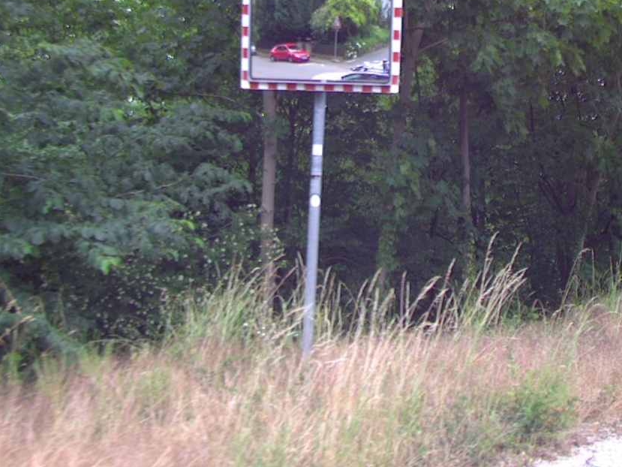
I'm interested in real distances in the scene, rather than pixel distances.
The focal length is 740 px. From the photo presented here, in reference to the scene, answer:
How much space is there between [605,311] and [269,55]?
4.86 metres

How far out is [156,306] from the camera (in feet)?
28.0

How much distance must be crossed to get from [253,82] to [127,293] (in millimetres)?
3921

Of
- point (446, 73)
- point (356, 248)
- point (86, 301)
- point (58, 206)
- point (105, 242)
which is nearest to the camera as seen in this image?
point (105, 242)

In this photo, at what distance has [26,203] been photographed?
6.18m

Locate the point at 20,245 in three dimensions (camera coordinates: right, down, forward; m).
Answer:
(-2.11, 0.08, 5.57)

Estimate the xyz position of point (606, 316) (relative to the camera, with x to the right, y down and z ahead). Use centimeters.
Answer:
(318, 86, 789)

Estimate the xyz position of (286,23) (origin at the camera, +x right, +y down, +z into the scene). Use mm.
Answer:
(-169, -1420, 5202)

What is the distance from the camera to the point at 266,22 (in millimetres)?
5289

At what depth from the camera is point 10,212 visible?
611 centimetres

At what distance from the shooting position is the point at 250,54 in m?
5.25

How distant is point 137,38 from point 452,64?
16.9 ft

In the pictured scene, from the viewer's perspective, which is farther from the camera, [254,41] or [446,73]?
[446,73]

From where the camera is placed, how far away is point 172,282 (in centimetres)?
876

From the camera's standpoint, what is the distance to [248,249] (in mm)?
8979

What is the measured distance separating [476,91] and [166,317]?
14.9 feet

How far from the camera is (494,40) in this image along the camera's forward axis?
716 centimetres

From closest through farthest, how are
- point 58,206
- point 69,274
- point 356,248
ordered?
point 58,206 → point 69,274 → point 356,248

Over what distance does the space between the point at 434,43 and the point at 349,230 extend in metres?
3.52

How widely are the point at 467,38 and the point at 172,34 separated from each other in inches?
141

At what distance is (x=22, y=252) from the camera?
18.2 feet

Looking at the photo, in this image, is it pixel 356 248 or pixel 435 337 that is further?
pixel 435 337

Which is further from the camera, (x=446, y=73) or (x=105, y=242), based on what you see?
(x=446, y=73)
